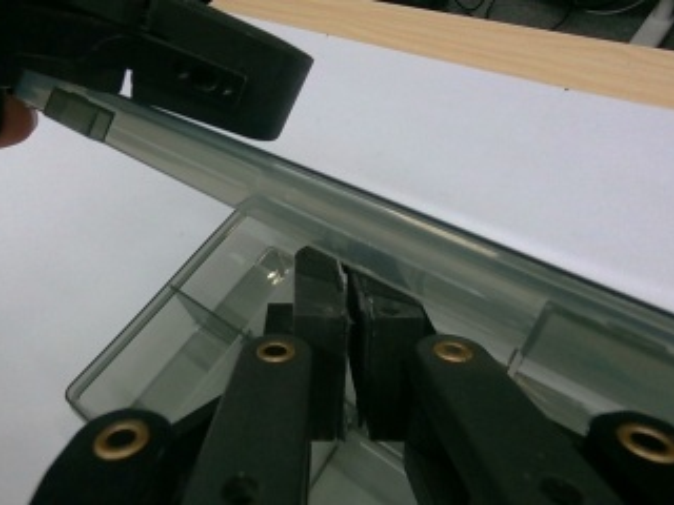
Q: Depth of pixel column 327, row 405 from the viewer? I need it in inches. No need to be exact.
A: Close to 3 in.
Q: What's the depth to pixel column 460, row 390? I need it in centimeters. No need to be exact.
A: 7 cm or so.
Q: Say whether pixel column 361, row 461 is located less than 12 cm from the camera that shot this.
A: No
